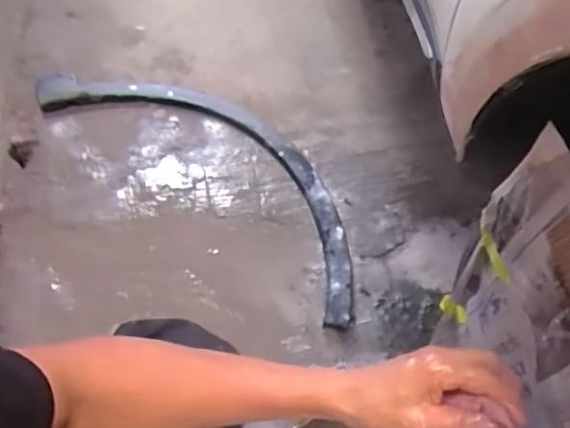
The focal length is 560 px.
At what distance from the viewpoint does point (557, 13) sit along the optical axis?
40.4cm

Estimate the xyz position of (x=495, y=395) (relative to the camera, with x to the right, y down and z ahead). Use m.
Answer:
(0.170, 0.147, 0.453)

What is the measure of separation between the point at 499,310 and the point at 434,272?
421 millimetres

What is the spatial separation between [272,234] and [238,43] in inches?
18.10

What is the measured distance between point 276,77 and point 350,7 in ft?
0.979

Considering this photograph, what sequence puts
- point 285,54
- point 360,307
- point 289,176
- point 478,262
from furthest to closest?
point 285,54 → point 289,176 → point 360,307 → point 478,262

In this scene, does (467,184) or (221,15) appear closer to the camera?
(467,184)

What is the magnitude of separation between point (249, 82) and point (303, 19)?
0.701ft

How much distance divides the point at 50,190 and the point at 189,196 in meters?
0.262

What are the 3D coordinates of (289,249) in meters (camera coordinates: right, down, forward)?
(0.008, 0.064, 1.020)

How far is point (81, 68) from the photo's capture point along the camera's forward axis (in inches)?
50.56

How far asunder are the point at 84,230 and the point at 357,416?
71.1cm

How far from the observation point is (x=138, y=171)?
3.552ft

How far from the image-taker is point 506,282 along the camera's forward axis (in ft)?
1.887

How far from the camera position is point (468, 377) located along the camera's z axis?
459 mm

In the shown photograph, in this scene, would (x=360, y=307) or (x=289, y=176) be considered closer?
(x=360, y=307)

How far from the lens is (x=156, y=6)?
50.67 inches

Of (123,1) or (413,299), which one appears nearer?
(413,299)

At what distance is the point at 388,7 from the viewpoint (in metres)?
1.387

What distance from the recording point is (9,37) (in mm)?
1731

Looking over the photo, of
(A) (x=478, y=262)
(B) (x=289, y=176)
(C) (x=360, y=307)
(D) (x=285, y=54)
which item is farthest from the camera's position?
(D) (x=285, y=54)

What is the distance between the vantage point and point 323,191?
42.14 inches

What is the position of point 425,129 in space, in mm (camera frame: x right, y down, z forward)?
(290, -174, 1158)
